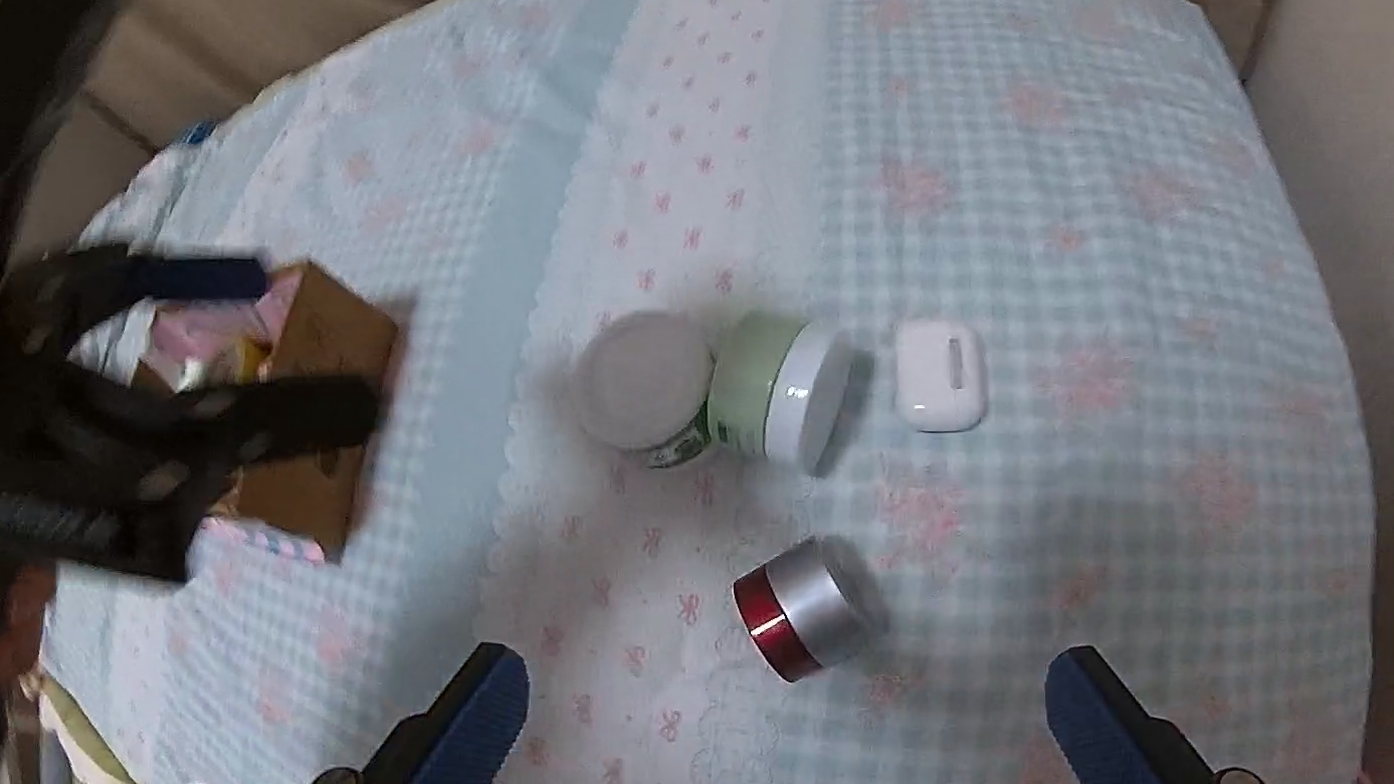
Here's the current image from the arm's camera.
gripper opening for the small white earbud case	4.4 cm
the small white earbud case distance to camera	28.5 cm
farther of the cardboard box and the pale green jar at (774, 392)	The cardboard box
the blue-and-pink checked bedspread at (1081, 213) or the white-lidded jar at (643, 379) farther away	The blue-and-pink checked bedspread
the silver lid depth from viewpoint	23.9 cm
